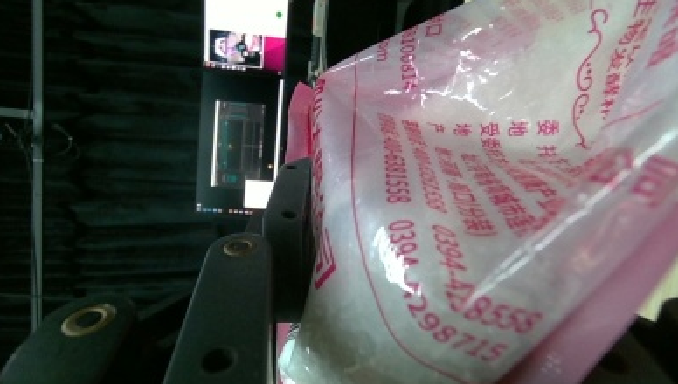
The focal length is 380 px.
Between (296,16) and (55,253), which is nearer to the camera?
(296,16)

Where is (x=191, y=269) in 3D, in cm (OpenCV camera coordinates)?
(-83.0, 43.7, 212.6)

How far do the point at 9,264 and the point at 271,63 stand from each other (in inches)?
72.54

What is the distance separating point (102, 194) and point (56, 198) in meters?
0.241

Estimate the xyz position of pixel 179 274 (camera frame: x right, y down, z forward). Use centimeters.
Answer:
(-89.9, 46.6, 212.5)

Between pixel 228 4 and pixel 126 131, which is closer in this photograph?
pixel 228 4

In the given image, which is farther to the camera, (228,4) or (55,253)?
(55,253)

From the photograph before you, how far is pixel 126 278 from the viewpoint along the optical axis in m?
2.106

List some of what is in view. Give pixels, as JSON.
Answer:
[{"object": "bag", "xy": [511, 210]}]

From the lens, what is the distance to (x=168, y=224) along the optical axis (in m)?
2.094

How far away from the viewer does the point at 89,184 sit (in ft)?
6.684

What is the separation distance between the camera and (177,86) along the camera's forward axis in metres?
2.006

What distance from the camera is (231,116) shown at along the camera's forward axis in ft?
5.746

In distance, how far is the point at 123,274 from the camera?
82.76 inches

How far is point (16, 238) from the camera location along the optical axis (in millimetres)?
2060

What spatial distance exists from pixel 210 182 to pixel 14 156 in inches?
45.60

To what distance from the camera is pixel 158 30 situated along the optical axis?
1967 mm

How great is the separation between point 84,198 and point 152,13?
1.055 metres
